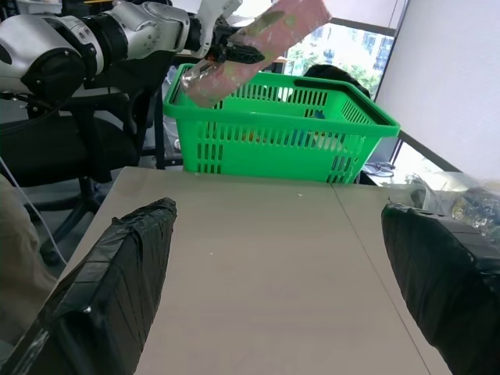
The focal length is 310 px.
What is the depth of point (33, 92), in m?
0.30
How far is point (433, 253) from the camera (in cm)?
7.3
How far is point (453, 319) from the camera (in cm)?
6.7
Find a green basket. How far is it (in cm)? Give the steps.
Pixel: (264, 132)
Opposite edges: (166, 115), (381, 139)
Size in pixels = sqrt((381 - 166)^2 + (139 - 115)^2) = 216 px
Physical size ≈ 38.4 cm
Distance from the camera = focal length * physical size / size in pixels = 310 * 38.4 / 216 = 55.1 cm
